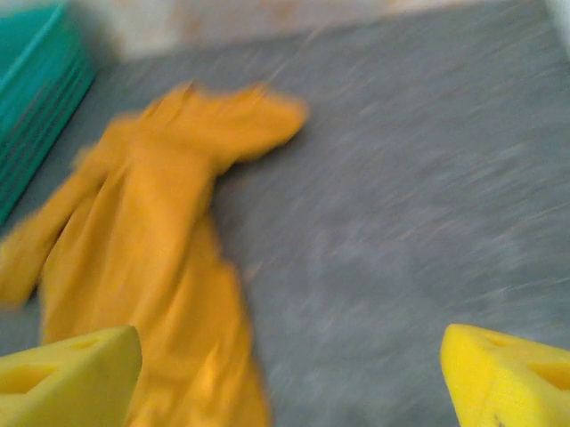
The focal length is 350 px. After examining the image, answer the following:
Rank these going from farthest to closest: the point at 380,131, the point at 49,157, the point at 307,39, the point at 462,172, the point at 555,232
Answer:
the point at 49,157 > the point at 307,39 > the point at 380,131 > the point at 462,172 > the point at 555,232

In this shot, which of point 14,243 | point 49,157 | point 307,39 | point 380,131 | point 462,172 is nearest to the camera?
point 462,172

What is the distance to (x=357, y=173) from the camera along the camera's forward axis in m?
0.330

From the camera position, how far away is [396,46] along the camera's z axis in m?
0.397

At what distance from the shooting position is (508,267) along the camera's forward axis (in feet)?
0.832

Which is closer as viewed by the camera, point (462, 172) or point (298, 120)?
point (462, 172)

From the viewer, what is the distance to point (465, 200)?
0.287 m

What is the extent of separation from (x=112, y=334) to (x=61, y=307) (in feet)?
1.028

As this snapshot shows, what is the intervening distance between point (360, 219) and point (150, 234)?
0.181 meters

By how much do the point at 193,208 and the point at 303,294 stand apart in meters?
0.119

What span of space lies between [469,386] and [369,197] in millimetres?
239

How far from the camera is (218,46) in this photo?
1.655 feet

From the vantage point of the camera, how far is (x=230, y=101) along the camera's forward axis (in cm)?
41.0

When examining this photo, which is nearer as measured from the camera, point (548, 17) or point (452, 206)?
point (452, 206)

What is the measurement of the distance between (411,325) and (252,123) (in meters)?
0.249

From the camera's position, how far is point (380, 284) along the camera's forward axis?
0.901 ft

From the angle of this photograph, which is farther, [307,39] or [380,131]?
[307,39]

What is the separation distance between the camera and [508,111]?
1.034 ft

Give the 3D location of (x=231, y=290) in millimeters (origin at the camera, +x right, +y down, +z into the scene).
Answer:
(-49, 69, 299)

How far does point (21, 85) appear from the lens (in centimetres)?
43.7

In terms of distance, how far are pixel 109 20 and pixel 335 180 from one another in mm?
444

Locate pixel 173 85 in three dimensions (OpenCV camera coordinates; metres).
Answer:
(-0.163, -0.176, 0.489)

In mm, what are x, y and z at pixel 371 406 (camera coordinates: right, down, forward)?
(57, 134, 236)
